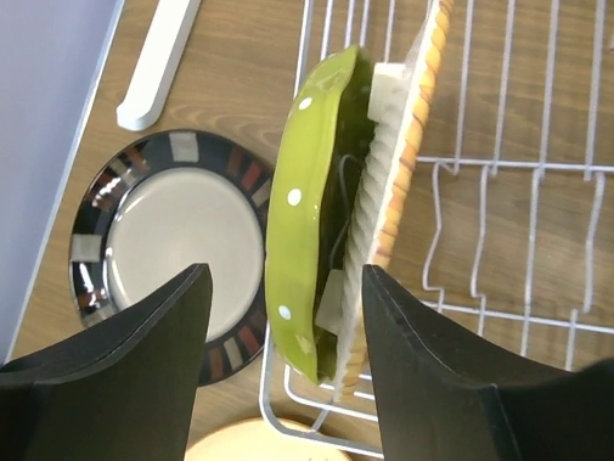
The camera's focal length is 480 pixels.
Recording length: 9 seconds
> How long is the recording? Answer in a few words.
9 seconds
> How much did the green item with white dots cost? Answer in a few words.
Can't tell from the photo.
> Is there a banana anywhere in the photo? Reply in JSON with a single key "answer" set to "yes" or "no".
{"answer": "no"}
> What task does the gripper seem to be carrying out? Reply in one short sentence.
It seems to be placing plates in, or taking them from, a white wire dish rack.
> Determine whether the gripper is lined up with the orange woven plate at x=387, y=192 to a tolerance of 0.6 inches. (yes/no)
no
